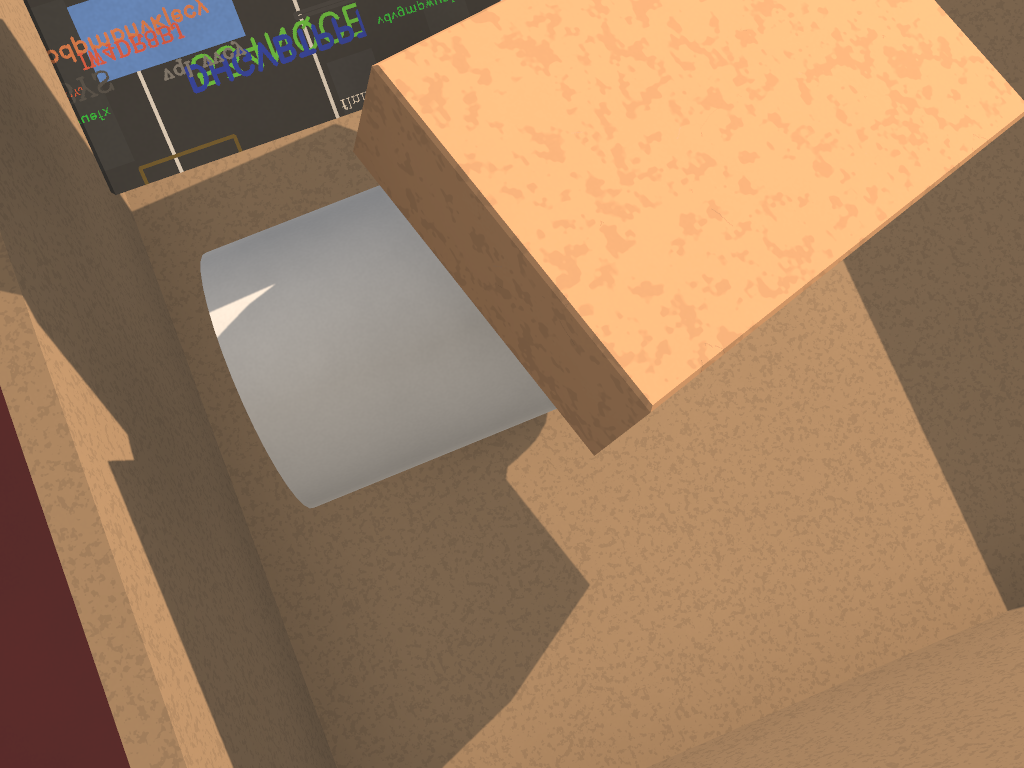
Operator: How much distance separates the camera from the spot at [154, 766]?
Robot: ~19.8 cm
Operator: What's the difference between how far the spot at [570, 743] is and how far the spot at [170, 461] is from the camera?
Robot: ~4.4 cm
Operator: What's the z-distance of the spot at [194, 552] from the camera?
Robot: ~25.7 cm
Operator: How far from the camera would you say the spot at [738, 52] is?
Robot: ~21.0 cm
Operator: Tell me the distance from the viewpoint to the spot at [566, 519].
Robot: ~32.2 cm
Operator: Guess how far the spot at [147, 291] is from the lens.
Robot: ~31.4 cm
Operator: What's the length of the vector from the spot at [154, 766] to the spot at [566, 519]?
Robot: ~15.6 cm
Operator: What's the spatial distance between the spot at [738, 52] and the spot at [147, 291]?
Robot: ~19.8 cm
